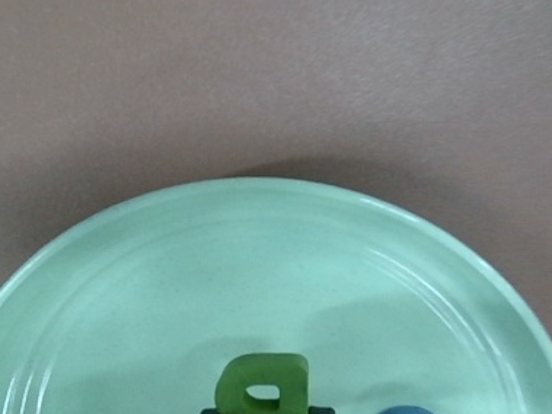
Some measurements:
depth at point column 153, row 177 = 18.1 centimetres
spatial distance point column 290, row 175 to point column 262, row 321 = 4.8 centimetres
depth to point column 337, row 57 = 17.3 centimetres
point column 344, row 145 range from camera = 17.7 centimetres
